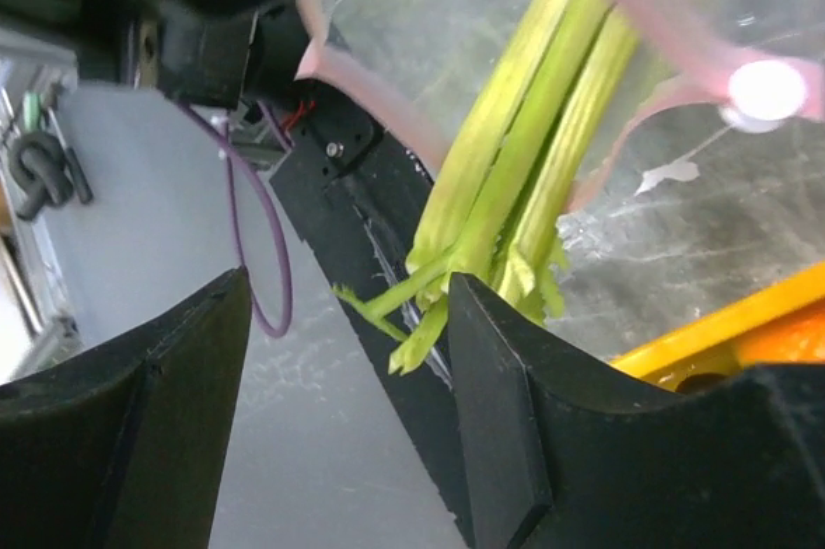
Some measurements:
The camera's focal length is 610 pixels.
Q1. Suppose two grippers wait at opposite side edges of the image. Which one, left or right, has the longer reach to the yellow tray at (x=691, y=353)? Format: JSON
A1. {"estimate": "left"}

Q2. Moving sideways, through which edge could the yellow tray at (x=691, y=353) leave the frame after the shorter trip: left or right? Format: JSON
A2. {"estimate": "right"}

